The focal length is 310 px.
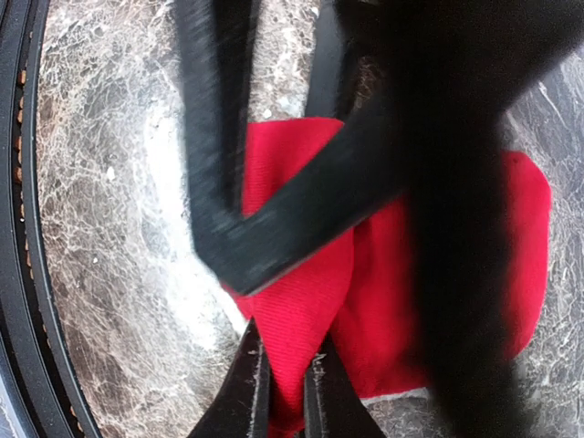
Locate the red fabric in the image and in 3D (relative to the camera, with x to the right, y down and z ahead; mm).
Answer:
[392,302], at (35, 26, 93)

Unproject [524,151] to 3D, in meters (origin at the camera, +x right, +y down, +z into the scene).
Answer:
(0.101, -0.029, 0.102)

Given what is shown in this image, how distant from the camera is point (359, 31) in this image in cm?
7.8

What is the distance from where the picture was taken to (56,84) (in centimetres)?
11.2

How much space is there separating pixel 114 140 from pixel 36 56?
85mm

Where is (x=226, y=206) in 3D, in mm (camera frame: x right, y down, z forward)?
(-10, -2, 53)

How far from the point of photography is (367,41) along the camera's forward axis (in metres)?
0.08

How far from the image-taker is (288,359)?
0.200 ft

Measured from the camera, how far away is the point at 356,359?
9.3cm

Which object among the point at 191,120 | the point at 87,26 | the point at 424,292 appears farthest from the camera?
the point at 87,26

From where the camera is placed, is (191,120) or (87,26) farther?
(87,26)

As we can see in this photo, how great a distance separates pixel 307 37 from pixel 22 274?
0.16 metres

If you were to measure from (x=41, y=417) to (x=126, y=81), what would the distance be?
16.4 cm

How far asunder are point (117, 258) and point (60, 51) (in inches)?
4.36

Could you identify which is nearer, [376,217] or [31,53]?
[376,217]

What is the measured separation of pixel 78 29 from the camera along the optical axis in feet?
0.37

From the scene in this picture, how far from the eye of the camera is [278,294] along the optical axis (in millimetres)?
70

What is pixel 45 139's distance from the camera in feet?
0.36
